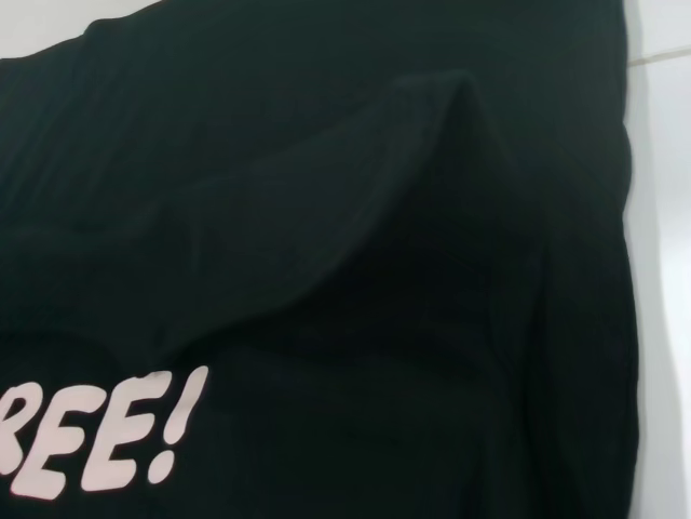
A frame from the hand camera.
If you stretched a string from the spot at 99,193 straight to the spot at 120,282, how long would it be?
My estimate is 3.4 inches.

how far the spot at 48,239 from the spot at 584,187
Roughly 12.3 inches in a straight line.

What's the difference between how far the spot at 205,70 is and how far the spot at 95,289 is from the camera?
I'd say 3.3 inches.

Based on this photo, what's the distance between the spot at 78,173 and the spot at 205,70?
Straight line: 4.2 inches.

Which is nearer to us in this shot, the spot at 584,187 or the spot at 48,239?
The spot at 584,187 sits closer.

